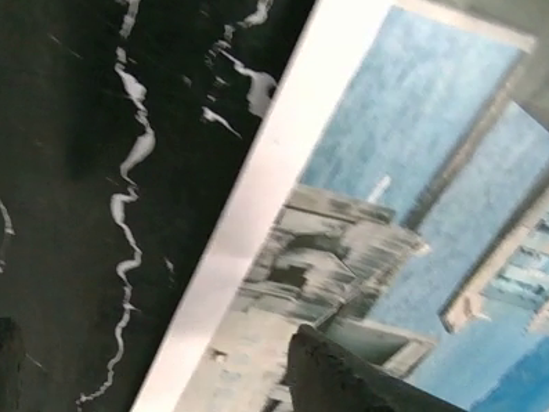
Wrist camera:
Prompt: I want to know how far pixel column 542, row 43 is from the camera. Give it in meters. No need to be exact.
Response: Approximately 0.14 m

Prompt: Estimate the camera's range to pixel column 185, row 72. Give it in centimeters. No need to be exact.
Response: Approximately 14 cm

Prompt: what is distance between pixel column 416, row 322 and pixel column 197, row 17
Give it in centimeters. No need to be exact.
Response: Approximately 11 cm

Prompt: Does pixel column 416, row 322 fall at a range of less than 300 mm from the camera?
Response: Yes

